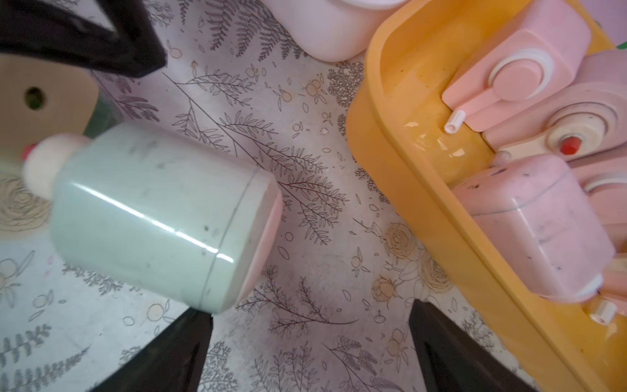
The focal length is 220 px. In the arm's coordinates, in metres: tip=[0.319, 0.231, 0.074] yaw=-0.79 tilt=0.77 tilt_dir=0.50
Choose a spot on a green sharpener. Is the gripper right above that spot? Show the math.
Green sharpener: pixel (153, 217)
Spot straight below the gripper: (287, 294)
Error right in the image ≈ -0.059 m
Error up in the image ≈ 0.034 m
Image right, in the arm's axes = (cos(yaw), sin(yaw)) = (cos(-0.79), sin(-0.79)) = (0.704, -0.710)
Image up, in the arm's axes = (-sin(yaw), cos(yaw)) = (0.710, 0.704)
Move = error right × image right + error up × image up = -0.059 × (0.704, -0.710) + 0.034 × (0.710, 0.704) = (-0.017, 0.066) m
New position = tip + move = (0.319, 0.231) + (-0.017, 0.066) = (0.302, 0.297) m
Distance to move = √((-0.017)² + 0.066²) = 0.068 m
Lined up (within 0.02 m)? 0.068 ≥ 0.02, so no
